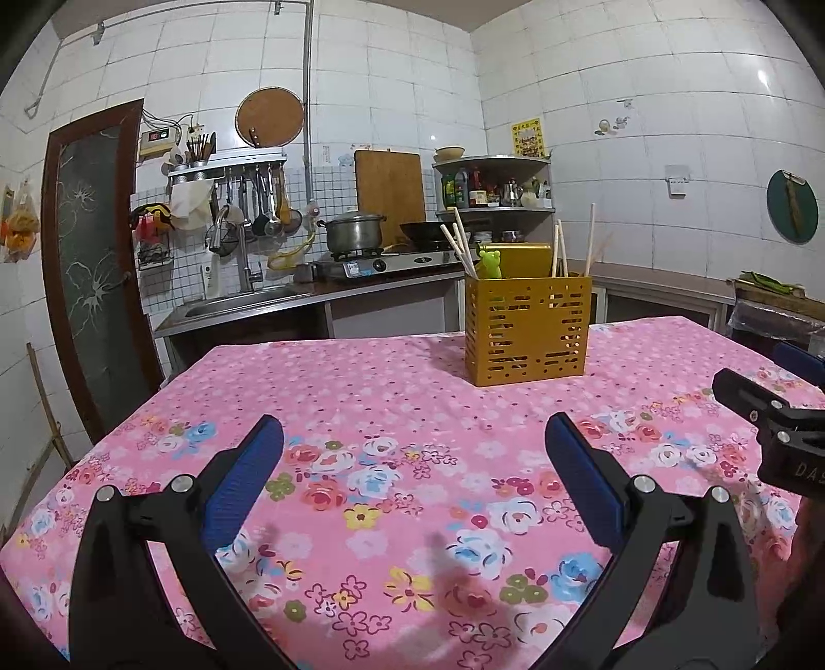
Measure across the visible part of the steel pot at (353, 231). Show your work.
Actual size ~ 16.9 cm
Opposite edges: (350, 211), (355, 251)
Size in pixels = sqrt((355 - 350)**2 + (251 - 211)**2) = 40 px
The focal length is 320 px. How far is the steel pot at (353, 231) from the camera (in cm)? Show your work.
Depth = focal length * actual size / size in pixels = 320 * 16.9 / 40 = 135.2 cm
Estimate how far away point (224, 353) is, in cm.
50.8
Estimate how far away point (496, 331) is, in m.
0.357
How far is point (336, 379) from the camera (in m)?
0.407
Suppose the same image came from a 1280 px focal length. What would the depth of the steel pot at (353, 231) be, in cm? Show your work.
Depth = focal length * actual size / size in pixels = 1280 * 16.9 / 40 = 540.8 cm
